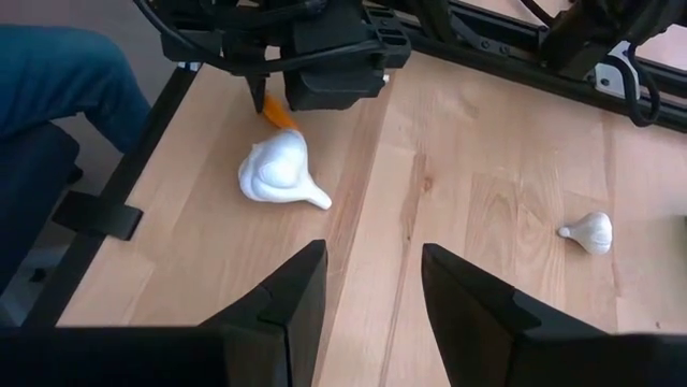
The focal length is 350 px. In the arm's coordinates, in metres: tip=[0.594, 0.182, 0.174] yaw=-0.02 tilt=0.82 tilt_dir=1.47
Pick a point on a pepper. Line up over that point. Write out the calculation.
Pepper: pixel (277, 111)
Where the gripper would land: (337, 320)
Offset right in the image ≈ -0.059 m
Offset up in the image ≈ 0.178 m
Image right, in the arm's axes = (cos(yaw), sin(yaw)) = (cos(-0.02), sin(-0.02)) = (1.000, -0.020)
Image up, in the arm's axes = (-sin(yaw), cos(yaw)) = (0.020, 1.000)
Move = offset right × image right + offset up × image up = -0.059 × (1.000, -0.020) + 0.178 × (0.020, 1.000) = (-0.055, 0.179) m
Target = tip + move = (0.594, 0.182) + (-0.055, 0.179) = (0.539, 0.361) m
Length of the move = √((-0.055)² + 0.179²) = 0.187 m
Lined up before moving (within 0.02 m)? 0.187 ≥ 0.02, so no
